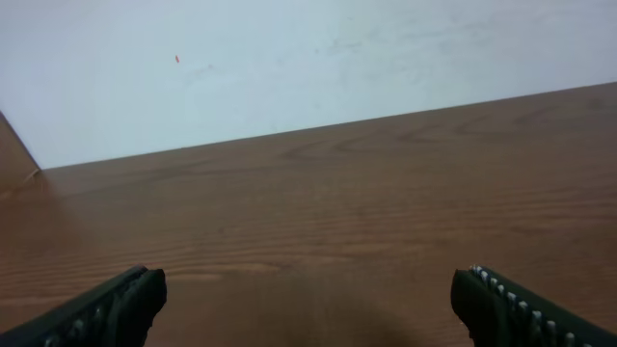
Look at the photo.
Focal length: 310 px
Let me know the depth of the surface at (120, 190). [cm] 50.1 centimeters
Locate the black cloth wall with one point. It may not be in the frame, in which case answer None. None
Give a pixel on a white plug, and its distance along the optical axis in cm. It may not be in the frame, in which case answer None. None
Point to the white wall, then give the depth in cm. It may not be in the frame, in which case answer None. (290, 58), 52.9 centimeters
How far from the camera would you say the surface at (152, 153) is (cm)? 60.6 centimeters
